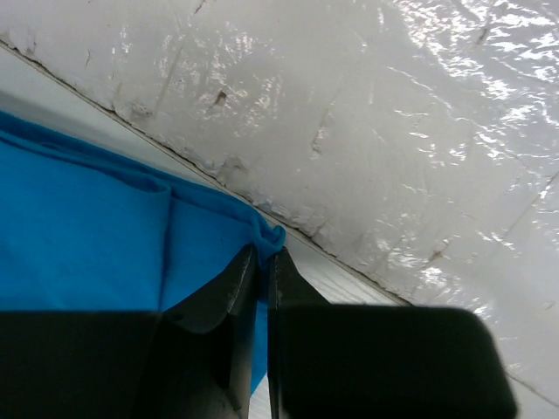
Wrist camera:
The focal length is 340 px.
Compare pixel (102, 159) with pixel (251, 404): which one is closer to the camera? Pixel (102, 159).
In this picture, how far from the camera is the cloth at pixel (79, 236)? 16.5 cm.
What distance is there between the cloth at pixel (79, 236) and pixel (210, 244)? 6.8 cm.
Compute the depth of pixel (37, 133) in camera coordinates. 15.1 cm.
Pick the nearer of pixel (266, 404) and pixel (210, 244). Pixel (210, 244).
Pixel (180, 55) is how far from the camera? 12.7 cm.
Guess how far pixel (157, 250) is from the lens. 15.7 cm.
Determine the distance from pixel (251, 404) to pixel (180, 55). 17.6 cm.
